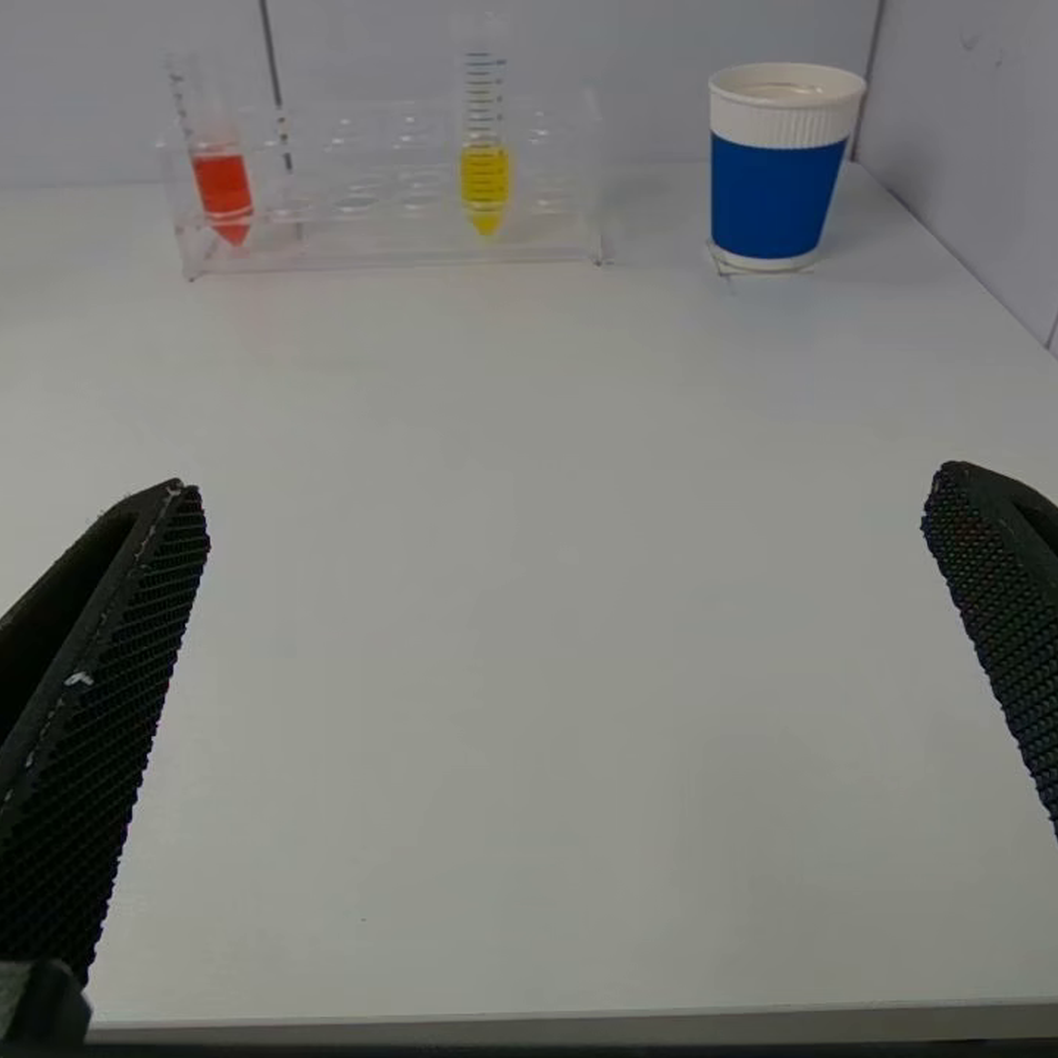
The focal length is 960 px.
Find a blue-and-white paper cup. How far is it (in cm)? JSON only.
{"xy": [782, 105], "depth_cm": 45.4}
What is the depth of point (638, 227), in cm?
57.5
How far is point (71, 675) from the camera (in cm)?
9.0
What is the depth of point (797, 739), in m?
0.268
